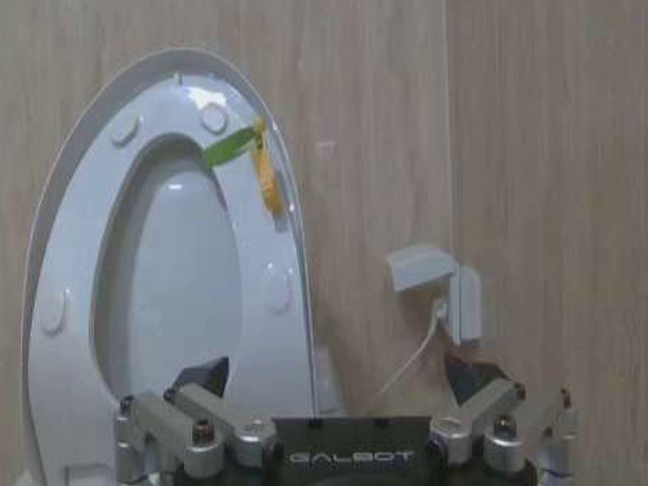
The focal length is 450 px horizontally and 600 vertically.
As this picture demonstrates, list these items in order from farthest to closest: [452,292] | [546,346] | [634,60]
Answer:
[452,292], [546,346], [634,60]

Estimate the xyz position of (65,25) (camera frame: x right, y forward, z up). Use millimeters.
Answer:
(-517, 883, 326)

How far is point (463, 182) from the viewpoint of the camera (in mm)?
818

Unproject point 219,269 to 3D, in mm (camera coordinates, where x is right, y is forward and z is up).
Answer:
(-150, 641, -27)

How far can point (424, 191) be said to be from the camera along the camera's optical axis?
85.5 cm

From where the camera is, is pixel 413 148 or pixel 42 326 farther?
pixel 413 148

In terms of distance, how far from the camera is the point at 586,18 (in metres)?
0.442

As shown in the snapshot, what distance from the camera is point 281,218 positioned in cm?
59.6

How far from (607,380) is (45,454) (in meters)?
0.659

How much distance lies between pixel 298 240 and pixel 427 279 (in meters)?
0.303

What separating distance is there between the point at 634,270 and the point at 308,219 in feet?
1.870

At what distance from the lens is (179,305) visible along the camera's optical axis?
2.088ft

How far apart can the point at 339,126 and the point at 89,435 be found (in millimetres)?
565

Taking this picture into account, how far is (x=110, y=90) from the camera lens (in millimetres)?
655

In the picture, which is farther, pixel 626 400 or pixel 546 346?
pixel 546 346

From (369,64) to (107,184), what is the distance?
498 millimetres

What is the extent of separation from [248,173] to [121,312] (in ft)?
0.738

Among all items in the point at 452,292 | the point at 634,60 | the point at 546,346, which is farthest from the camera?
the point at 452,292

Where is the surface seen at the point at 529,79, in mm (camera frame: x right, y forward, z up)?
(259, 563, 155)

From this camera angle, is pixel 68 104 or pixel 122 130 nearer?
pixel 122 130

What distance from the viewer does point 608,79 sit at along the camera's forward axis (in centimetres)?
41.3

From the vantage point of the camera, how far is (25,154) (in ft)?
2.958

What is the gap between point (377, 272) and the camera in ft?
2.836
